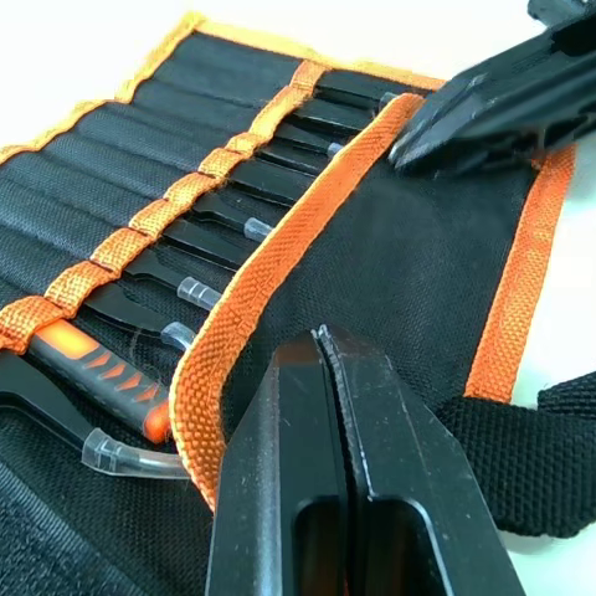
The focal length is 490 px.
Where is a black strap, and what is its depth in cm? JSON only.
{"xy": [573, 422], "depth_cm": 8.8}
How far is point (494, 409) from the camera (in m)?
0.091
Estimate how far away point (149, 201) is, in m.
0.127
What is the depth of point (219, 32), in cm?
20.8
